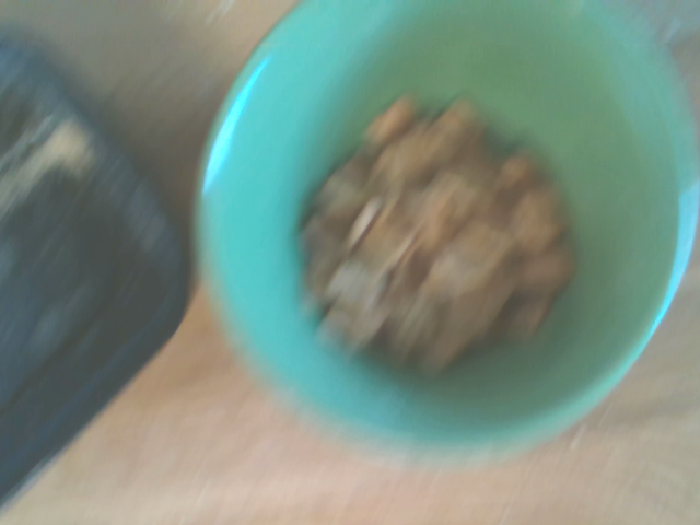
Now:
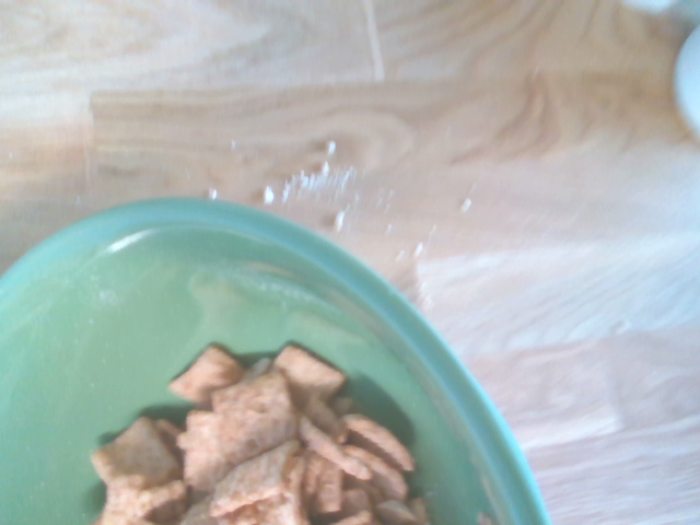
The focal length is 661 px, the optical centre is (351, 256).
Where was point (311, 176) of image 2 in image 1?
out of view
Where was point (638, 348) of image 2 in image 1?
[684, 66]
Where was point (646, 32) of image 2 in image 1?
out of view
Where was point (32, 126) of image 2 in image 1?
out of view
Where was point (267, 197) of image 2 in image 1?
out of view
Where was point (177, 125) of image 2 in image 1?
out of view
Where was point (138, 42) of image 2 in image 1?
out of view
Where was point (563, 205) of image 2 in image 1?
out of view
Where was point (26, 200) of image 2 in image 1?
out of view
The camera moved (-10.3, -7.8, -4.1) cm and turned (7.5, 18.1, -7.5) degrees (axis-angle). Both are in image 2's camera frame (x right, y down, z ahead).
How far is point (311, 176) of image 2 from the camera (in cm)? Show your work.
In image 1: out of view, so can't triangulate
Depth by eye ≈ 33.6 cm
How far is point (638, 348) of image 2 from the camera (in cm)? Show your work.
In image 1: (684, 66)
Lens distortion: small
Corrected for the turn = (684, 66) rotated by (-7.5, -18.1, 7.5) degrees = (460, 198)
Disparity in x = 460 − 638 = -178 px
Pixels from centre = 460 − 351 = 109 px
Depth = (focal length × move right − pixels from centre × move ahead) / disparity = (661 × (-10.3) − 109 × (-4.1)) / (-178) = (-6808.3 − (-446.9)) / (-178) = -6361.4 / (-178) = 35.7 cm
